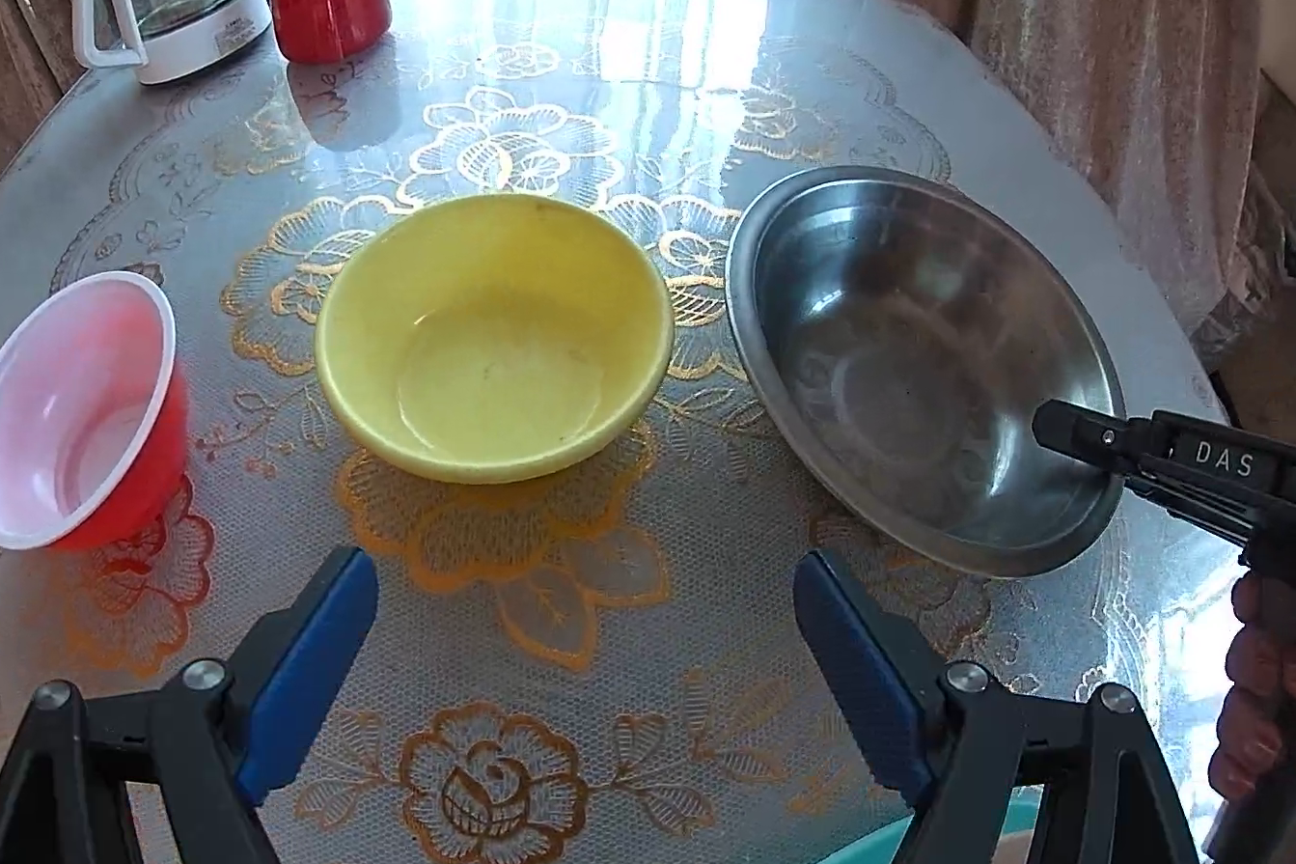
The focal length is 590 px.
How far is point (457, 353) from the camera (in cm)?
21.8
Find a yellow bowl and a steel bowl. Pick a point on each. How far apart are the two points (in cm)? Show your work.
Yellow bowl: pixel (490, 342), depth ≈ 22.3 cm
Steel bowl: pixel (903, 333), depth ≈ 23.0 cm
Difference in the image plane ≈ 17.4 cm
Depth difference = 23.0 − 22.3 = 0.7 cm
Distance = √(difference in the image plane² + depth difference²) = √(17.4² + 0.7²) = 17.4 cm
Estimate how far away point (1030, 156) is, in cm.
34.9
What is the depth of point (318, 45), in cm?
33.5
